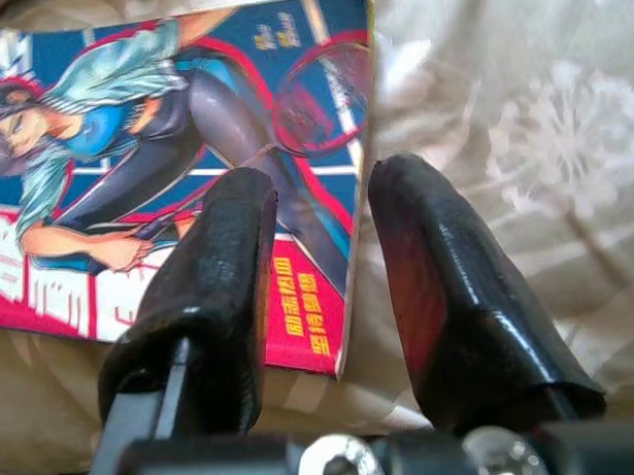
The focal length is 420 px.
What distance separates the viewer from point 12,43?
9.18 inches

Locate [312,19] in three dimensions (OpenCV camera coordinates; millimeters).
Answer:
(-2, -103, 193)

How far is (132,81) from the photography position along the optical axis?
20.5 centimetres

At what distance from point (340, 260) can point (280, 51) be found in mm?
103

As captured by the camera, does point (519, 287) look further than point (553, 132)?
No

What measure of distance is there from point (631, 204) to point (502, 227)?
0.046 meters

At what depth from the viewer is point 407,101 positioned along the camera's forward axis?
0.178 m

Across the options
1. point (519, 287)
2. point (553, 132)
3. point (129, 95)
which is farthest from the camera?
point (129, 95)

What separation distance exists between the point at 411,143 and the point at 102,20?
7.44 inches

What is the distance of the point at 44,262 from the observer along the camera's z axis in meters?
0.184

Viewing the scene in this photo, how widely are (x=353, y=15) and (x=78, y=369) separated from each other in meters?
0.202

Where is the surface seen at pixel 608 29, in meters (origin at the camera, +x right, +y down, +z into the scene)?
(0.121, -0.086, 0.169)

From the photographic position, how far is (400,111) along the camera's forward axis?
0.579 ft

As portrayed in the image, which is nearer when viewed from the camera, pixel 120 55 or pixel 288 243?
pixel 288 243

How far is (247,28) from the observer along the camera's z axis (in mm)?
200

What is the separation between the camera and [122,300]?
6.69 inches

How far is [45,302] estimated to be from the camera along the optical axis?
0.177 metres

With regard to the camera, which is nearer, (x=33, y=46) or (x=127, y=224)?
(x=127, y=224)

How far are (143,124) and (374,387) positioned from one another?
0.160m

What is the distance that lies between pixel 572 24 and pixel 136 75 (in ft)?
0.661

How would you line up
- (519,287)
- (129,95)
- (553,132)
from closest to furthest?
(519,287) → (553,132) → (129,95)

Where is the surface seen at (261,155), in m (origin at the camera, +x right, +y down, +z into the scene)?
(-0.024, -0.036, 0.179)

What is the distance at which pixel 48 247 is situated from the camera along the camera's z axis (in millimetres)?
185
